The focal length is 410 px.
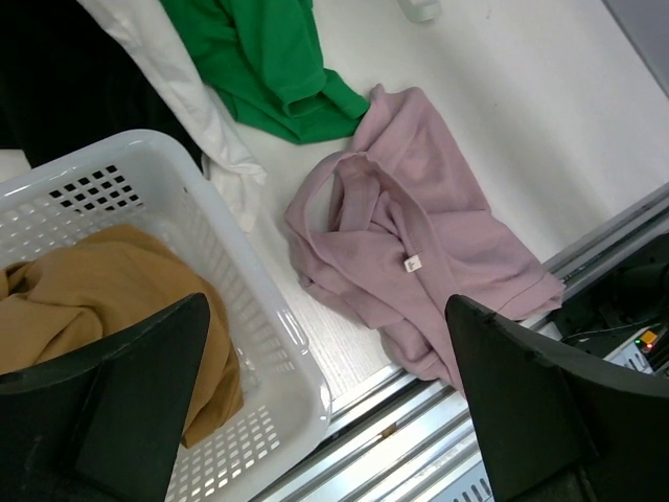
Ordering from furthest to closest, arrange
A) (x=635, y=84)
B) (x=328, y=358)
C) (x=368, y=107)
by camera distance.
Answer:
(x=635, y=84) → (x=368, y=107) → (x=328, y=358)

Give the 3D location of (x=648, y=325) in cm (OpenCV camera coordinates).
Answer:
(33.8, 7.7, 43.6)

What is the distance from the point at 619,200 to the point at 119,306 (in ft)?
1.81

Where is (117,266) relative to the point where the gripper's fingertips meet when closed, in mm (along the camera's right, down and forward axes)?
(-148, -12, 128)

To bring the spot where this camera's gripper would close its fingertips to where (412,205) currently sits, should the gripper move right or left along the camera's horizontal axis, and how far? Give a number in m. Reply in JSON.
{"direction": "right", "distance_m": 0.071}

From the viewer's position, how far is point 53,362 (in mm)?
87

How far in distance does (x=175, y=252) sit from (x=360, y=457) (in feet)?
0.85

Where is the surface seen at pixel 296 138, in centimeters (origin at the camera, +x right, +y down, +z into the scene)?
(-4.1, -12.0, 42.1)

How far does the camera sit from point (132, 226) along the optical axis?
34.7 centimetres

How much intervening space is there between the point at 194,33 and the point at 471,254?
33.4 cm

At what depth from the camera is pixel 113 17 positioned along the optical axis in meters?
0.27

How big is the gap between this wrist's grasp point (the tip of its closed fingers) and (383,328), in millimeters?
256

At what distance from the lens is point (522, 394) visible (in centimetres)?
9.3

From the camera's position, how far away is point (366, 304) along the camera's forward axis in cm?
37.8

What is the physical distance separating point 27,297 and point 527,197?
481 mm

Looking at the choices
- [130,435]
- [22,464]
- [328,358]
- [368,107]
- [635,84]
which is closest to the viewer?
[22,464]

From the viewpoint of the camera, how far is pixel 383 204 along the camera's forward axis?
391 millimetres

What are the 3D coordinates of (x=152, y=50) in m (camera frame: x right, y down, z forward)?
(-0.131, -0.145, 0.287)

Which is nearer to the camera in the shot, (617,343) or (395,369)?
(395,369)

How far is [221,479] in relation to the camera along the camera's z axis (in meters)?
0.28

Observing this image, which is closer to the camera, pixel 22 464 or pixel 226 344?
pixel 22 464

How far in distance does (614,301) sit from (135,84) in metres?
0.53

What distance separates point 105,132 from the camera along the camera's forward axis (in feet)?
1.11

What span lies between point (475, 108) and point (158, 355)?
0.48 meters

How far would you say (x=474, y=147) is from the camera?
1.548 feet

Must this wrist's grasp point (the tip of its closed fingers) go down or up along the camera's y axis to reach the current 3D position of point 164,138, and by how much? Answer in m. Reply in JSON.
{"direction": "up", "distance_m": 0.105}

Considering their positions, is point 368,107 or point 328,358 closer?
point 328,358
